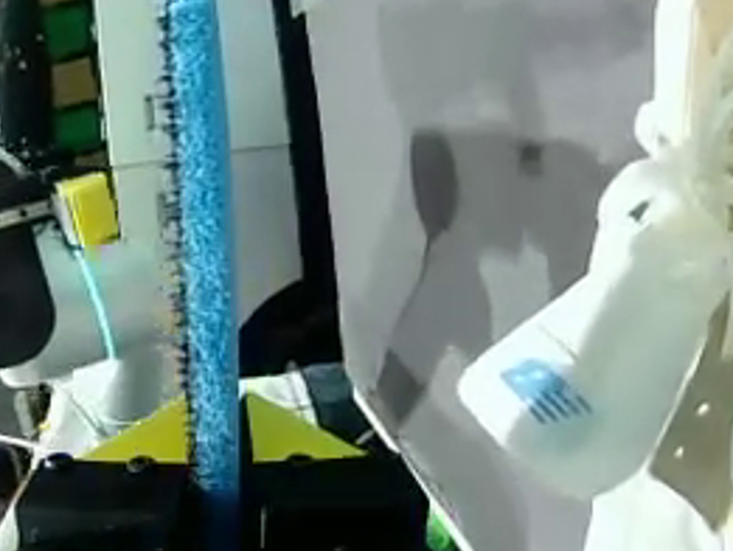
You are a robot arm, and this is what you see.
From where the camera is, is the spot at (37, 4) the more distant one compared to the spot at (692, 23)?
Yes.

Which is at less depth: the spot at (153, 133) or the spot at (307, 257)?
spot at (153, 133)

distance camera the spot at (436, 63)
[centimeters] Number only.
52

